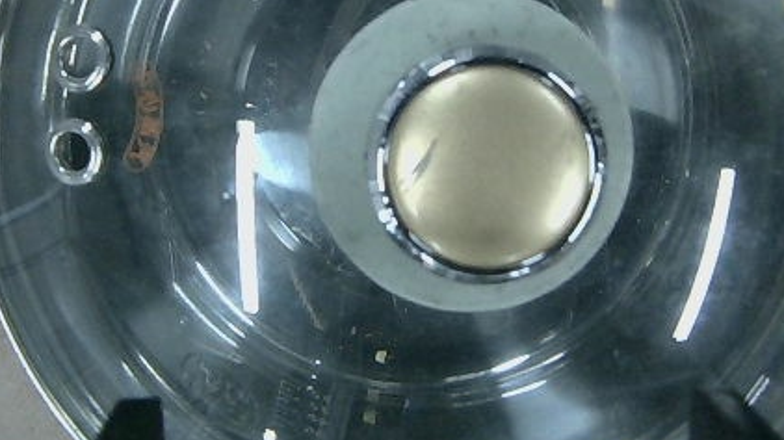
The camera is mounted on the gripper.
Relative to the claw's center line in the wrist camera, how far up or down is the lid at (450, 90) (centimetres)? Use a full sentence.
In the gripper frame, the vertical correction needed to align with the lid at (450, 90) is 6.0 centimeters up.

